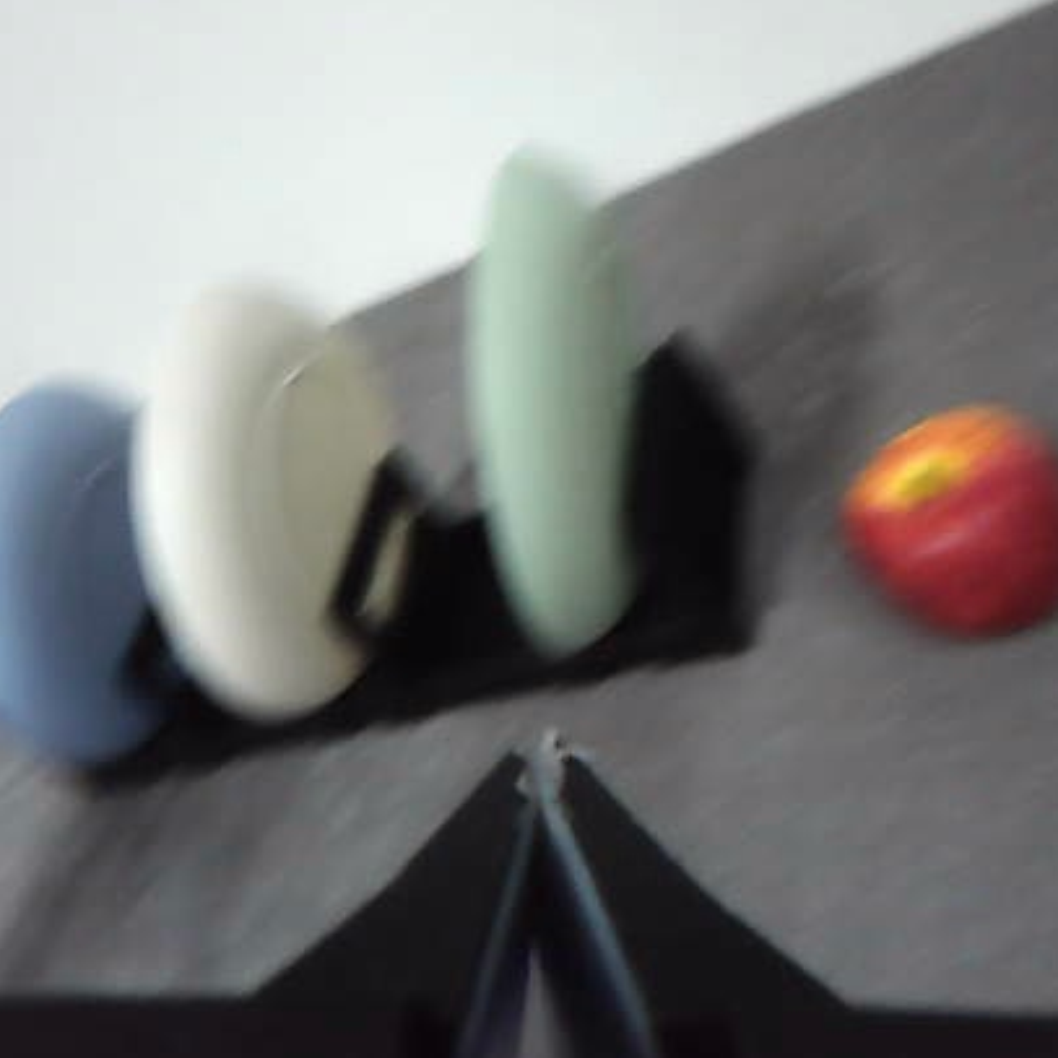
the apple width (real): 7.1cm
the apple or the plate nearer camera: the apple
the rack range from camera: 57.7cm
